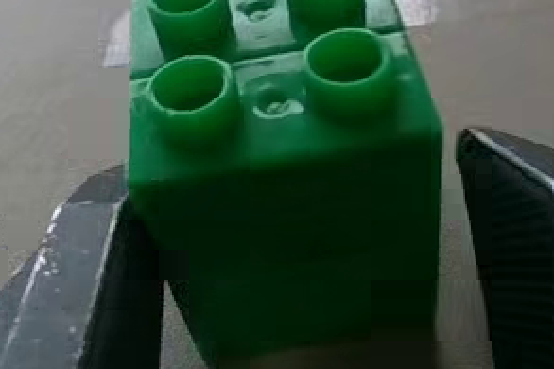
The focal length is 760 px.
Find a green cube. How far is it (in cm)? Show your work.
Position in the image: (284, 173)
Edge pixels: (130, 186), (440, 119)
Size in the image = sqrt((440 - 130)^2 + (186 - 119)^2) = 317 px
Actual size: about 3.1 cm
Depth = focal length * actual size / size in the image = 760 * 3.1 / 317 = 7.4 cm
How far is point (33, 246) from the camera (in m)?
0.111
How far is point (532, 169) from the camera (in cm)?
8.6
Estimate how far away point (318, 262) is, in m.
0.086
